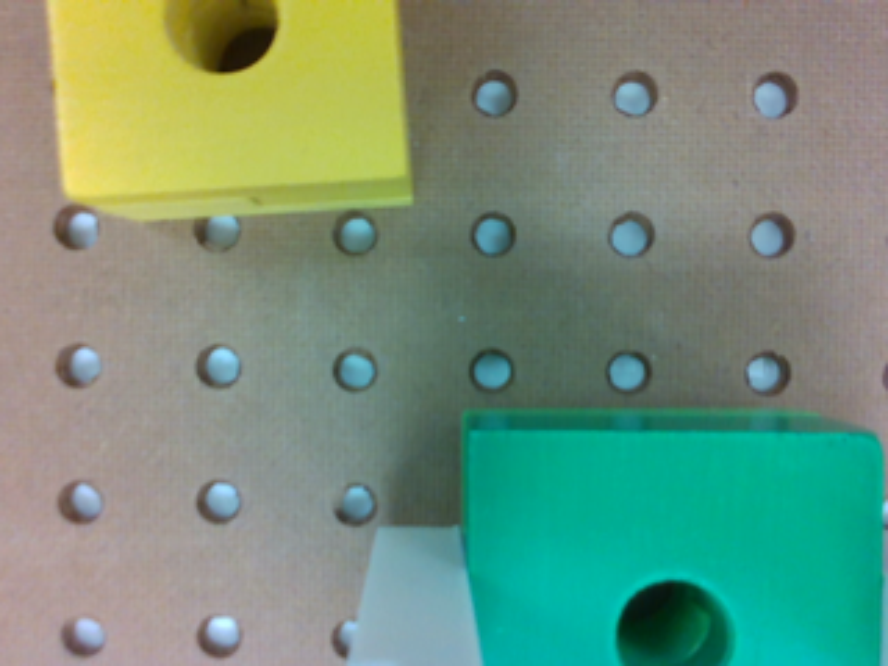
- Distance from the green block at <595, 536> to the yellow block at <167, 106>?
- ~3.5 inches.
